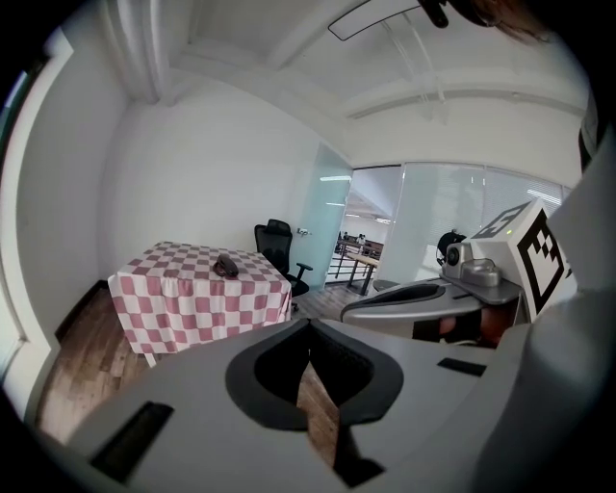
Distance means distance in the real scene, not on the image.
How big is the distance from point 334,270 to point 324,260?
86.0 cm

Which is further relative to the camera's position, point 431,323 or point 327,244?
point 327,244

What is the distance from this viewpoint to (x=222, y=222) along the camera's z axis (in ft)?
4.830

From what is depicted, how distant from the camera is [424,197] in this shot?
1.549 m

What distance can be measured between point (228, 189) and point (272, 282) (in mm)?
1286

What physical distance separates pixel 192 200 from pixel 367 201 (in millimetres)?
2742

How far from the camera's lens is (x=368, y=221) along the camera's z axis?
316.2 cm

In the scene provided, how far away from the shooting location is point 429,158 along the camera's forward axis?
1.463 metres

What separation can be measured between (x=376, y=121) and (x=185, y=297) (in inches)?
135.17

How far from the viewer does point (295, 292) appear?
1.434m

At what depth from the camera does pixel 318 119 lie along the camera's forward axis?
1953 millimetres

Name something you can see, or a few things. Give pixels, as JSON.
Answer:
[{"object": "glass partition", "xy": [438, 217]}]

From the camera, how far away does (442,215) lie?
4.557 ft

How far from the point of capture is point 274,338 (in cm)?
7.0

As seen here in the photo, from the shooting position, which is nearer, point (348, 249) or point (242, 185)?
point (242, 185)

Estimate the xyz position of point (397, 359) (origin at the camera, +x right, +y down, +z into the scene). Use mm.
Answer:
(37, 46, 45)

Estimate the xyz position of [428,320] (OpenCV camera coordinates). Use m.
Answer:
(0.075, 0.046, 0.070)

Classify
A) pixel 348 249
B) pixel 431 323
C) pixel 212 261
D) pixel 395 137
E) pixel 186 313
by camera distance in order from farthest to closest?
pixel 348 249 > pixel 395 137 > pixel 212 261 > pixel 186 313 > pixel 431 323
